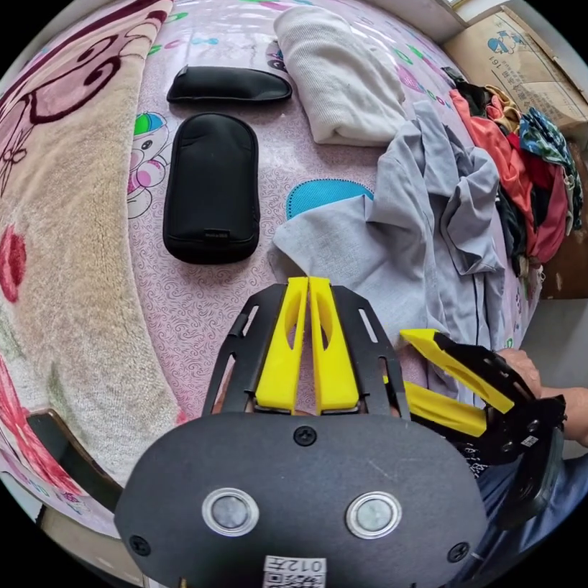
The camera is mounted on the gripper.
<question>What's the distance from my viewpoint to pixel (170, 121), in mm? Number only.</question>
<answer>135</answer>
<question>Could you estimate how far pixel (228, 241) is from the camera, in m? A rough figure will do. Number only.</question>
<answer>0.14</answer>
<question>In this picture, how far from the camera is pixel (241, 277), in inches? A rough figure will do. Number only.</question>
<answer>7</answer>
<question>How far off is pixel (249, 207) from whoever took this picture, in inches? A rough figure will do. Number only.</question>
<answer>6</answer>
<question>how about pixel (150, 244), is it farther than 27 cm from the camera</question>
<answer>No.</answer>
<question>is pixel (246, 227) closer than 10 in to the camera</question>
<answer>Yes.</answer>
